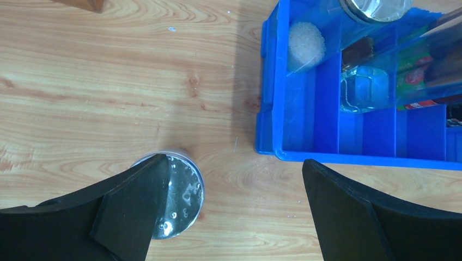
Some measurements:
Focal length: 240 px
<question>Lateral offset, tool tip to the blue bin at pixel (x=389, y=137)? Report lengths in centimeters.</question>
<answer>right: 20.1</answer>
<question>Along the gripper's pointing direction, would the blue bin at pixel (x=389, y=137) lie beyond a 9 cm advance?</question>
<answer>Yes</answer>
